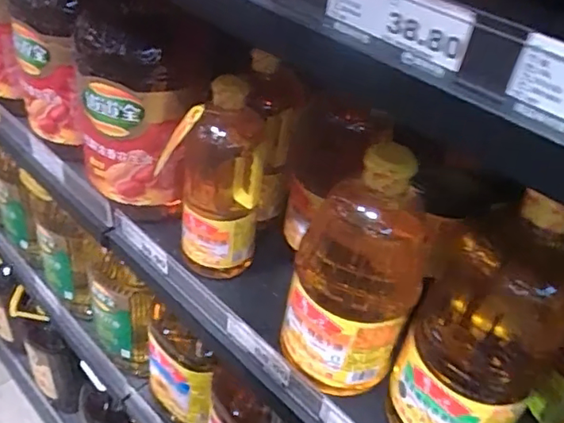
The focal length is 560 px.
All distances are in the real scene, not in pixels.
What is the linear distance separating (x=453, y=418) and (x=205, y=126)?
35.2 cm

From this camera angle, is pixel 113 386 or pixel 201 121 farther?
pixel 113 386

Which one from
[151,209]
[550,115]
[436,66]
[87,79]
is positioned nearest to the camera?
[550,115]

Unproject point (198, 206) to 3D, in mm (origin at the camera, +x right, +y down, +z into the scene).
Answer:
(-92, -5, 609)

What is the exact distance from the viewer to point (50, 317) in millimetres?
1094

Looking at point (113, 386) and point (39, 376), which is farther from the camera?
point (39, 376)

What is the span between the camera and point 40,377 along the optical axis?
4.027 ft

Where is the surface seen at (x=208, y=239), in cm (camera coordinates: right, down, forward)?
(-8.3, 3.1, 62.3)

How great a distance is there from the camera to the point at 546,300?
405mm

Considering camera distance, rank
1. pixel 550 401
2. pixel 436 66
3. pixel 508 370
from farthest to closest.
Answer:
pixel 550 401 > pixel 508 370 > pixel 436 66

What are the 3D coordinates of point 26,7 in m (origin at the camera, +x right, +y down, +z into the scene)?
(-0.322, -0.257, 0.686)

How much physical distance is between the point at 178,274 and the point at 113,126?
0.18 m

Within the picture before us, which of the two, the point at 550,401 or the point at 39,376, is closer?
the point at 550,401

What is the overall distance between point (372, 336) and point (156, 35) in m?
0.40

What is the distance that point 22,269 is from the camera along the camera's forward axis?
112.9 cm

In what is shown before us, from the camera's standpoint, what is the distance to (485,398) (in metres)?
0.46

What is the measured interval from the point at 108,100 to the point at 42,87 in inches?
7.01

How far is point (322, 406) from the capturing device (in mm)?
535

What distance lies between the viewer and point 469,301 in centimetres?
45.2

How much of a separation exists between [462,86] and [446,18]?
0.119 ft

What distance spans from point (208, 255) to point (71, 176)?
9.60 inches

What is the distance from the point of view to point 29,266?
1.11 m

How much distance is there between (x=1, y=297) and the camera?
1.25 meters
